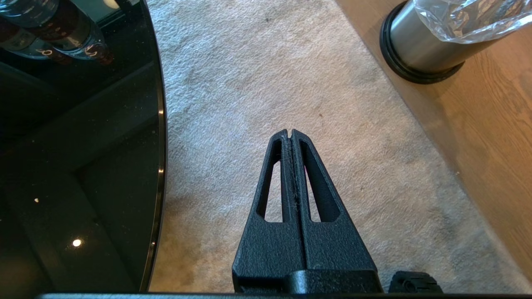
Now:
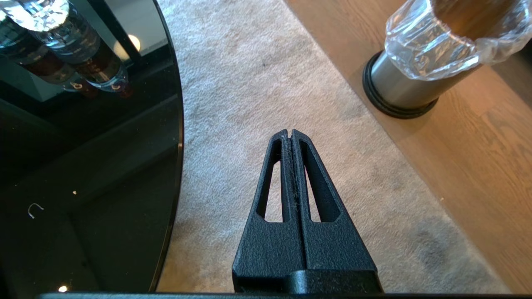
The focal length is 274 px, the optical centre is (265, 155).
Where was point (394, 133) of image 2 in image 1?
[411, 100]
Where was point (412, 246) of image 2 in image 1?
[421, 221]
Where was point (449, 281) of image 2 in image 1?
[456, 256]
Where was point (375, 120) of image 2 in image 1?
[391, 85]
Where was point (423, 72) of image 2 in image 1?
[459, 33]
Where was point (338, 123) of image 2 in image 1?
[349, 89]
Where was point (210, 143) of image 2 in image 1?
[208, 112]
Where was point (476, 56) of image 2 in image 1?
[531, 13]
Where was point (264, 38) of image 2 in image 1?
out of view
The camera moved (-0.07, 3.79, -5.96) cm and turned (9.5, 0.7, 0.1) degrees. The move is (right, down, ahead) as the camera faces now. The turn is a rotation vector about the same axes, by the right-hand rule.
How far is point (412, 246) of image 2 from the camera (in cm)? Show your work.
Same point in image 1: (421, 221)
Lens distortion: small
Without the rotation = (421, 221) rotated by (-9.5, -0.7, -0.1) degrees = (425, 271)
Parallax in y = 271 - 246 = 25 px
Pixels from centre = 271 - 155 = 116 px
Depth = (focal length × move down - pixels from centre × move ahead) / parallax = (274 × 3.79 - 116 × (-5.96)) / 25 = (1038.46 - (-691.36)) / 25 = 1729.82 / 25 = 69.2 cm
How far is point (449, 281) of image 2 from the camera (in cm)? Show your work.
Same point in image 1: (456, 256)
Lens distortion: small
Without the rotation = (456, 256) rotated by (-9.5, -0.7, -0.1) degrees = (466, 310)
Parallax in y = 310 - 281 = 29 px
Pixels from centre = 310 - 155 = 155 px
Depth = (focal length × move down - pixels from centre × move ahead) / parallax = (274 × 3.79 - 155 × (-5.96)) / 29 = (1038.46 - (-923.8)) / 29 = 1962.26 / 29 = 67.7 cm
